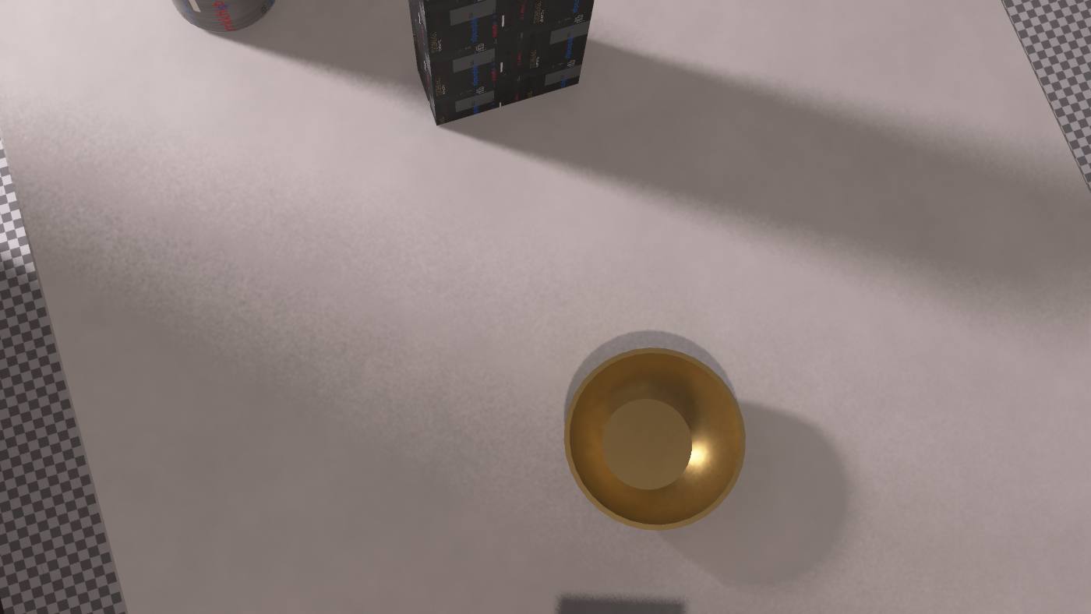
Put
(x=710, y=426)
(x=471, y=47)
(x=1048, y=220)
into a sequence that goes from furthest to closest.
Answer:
(x=1048, y=220)
(x=710, y=426)
(x=471, y=47)

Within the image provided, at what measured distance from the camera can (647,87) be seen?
2.326 feet

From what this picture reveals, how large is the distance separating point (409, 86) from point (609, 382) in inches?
8.59

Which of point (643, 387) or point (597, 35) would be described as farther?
point (597, 35)

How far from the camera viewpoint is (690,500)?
63.6 cm

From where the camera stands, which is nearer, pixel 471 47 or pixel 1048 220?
pixel 471 47

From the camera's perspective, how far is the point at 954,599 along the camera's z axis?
2.129ft

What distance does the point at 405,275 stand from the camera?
675 mm

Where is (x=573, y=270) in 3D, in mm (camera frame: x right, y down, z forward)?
(17, -21, 681)

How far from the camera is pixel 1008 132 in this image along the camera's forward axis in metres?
0.71

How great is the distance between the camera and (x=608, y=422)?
657 millimetres

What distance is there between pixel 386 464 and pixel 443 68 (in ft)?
0.72

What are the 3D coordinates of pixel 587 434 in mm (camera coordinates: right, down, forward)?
(23, 71, 647)

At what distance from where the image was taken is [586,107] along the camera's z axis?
704 mm

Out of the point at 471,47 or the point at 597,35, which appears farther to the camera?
the point at 597,35

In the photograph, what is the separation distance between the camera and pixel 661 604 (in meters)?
0.64

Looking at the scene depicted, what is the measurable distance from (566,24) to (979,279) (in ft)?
0.96

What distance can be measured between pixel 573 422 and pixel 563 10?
22.0 cm

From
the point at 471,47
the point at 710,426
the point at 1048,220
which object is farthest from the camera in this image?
the point at 1048,220

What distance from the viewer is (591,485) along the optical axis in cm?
63.2

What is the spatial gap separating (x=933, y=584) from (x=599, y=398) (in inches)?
8.47

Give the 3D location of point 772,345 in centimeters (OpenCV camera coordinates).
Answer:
(13.3, 2.3, 67.7)

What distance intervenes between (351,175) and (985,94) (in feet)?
1.29
